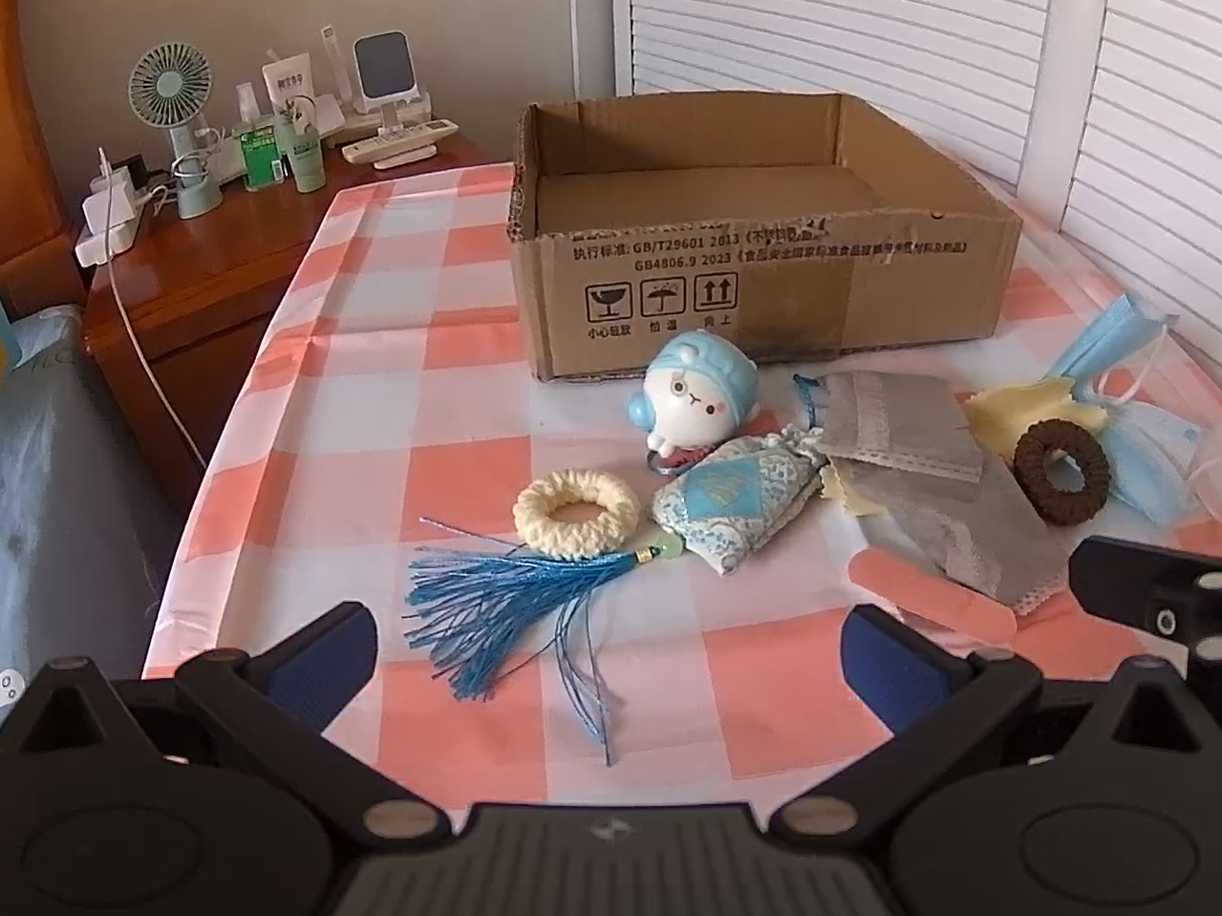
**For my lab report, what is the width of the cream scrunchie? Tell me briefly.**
The breadth of the cream scrunchie is about 48 millimeters.

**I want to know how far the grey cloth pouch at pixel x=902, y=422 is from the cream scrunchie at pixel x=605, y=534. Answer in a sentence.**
The distance separating the grey cloth pouch at pixel x=902, y=422 and the cream scrunchie at pixel x=605, y=534 is roughly 125 millimeters.

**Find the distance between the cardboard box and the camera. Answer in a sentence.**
In camera coordinates, the cardboard box has a depth of 296 millimeters.

